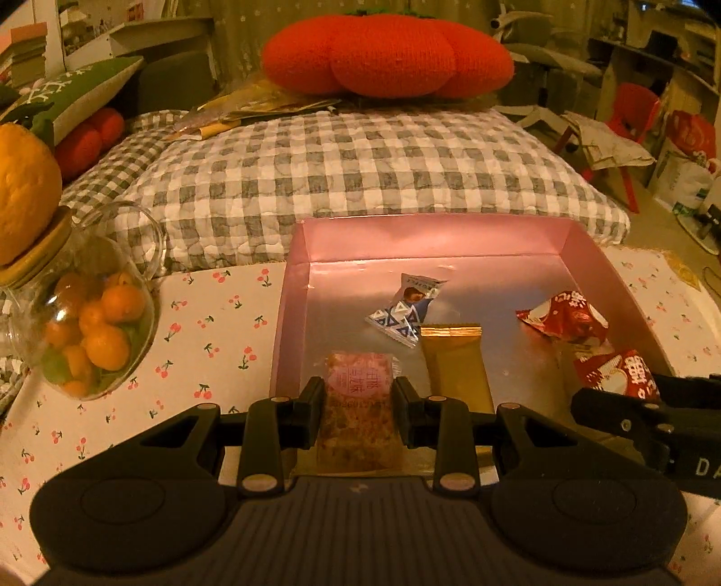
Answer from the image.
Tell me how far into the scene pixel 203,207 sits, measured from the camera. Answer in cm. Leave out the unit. 27.1
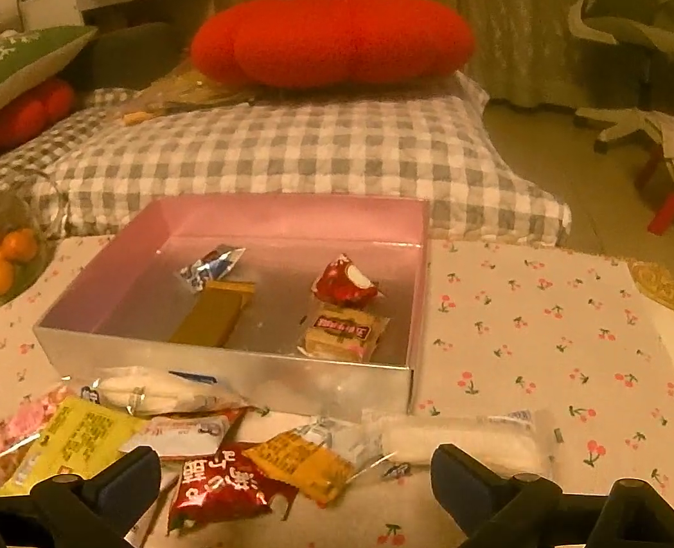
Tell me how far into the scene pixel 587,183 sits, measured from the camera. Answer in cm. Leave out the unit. 131.2
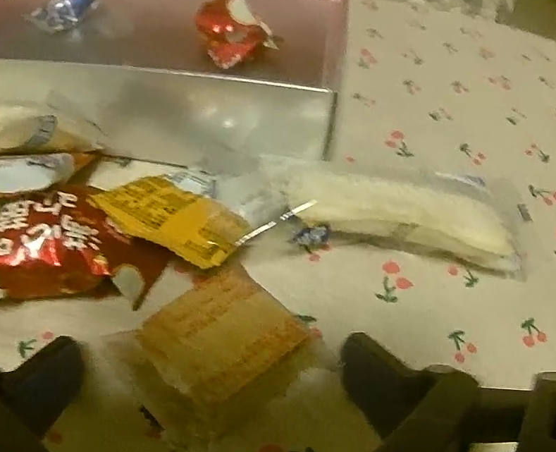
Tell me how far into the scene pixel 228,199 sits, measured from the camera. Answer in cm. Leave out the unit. 18.4
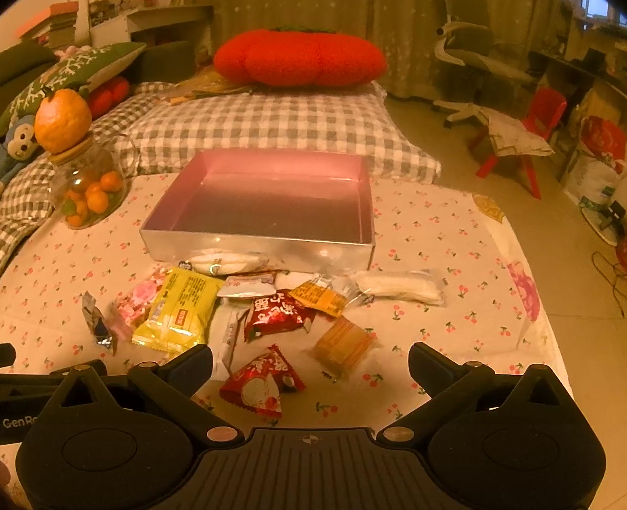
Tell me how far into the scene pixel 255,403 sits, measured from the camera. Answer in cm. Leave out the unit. 19.0
